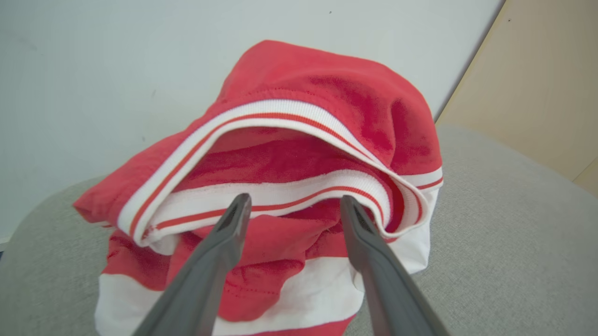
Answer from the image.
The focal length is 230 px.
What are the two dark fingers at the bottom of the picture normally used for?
Gripping and picking things up
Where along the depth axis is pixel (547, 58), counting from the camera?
56.9cm.
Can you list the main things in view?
Crumpled striped fabric, grey surface, pale wall, gripper fingers
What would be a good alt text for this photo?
A robot gripper reaches toward a crumpled red and white garment on a grey surface.
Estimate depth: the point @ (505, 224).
Depth: 23.3cm.
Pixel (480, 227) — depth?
22.4cm from the camera.
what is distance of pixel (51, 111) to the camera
Pixel (51, 111) sits about 34.4cm away.
